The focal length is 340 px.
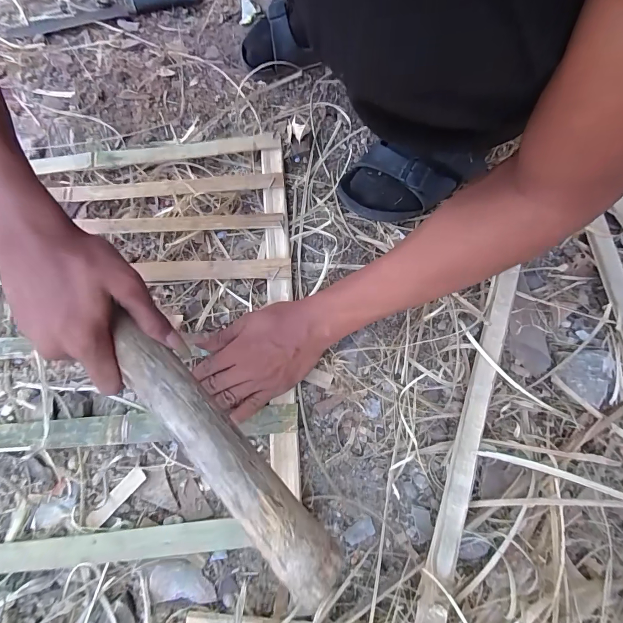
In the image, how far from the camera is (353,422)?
0.364 m

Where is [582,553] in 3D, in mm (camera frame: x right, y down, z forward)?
(257, 229, 327)

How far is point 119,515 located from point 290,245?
334mm

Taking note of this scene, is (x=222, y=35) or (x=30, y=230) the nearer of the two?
(x=30, y=230)

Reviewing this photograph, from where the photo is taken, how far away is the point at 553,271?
1.365 feet

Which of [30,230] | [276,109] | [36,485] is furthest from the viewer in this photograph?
[276,109]

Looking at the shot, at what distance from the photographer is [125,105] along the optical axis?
0.495 m

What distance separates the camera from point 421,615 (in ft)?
0.904

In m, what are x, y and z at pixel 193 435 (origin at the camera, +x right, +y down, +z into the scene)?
(-0.085, 0.089, 0.247)

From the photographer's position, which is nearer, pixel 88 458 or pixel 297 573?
pixel 297 573

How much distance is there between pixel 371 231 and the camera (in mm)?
441

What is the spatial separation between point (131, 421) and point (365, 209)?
0.348 meters

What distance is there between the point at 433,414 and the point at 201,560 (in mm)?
266

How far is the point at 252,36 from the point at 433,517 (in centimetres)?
65.3

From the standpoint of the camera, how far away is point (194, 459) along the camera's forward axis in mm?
247

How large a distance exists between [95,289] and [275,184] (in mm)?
263

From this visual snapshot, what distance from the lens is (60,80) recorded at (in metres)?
0.505

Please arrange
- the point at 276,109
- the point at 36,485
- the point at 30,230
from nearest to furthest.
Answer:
the point at 30,230
the point at 36,485
the point at 276,109

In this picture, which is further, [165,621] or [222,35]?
[222,35]

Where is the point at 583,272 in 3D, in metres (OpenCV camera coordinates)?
(0.321, -0.047, 0.407)

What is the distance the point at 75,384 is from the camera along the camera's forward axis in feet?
1.211

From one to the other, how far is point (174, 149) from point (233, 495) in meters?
0.414

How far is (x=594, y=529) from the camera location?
0.324m
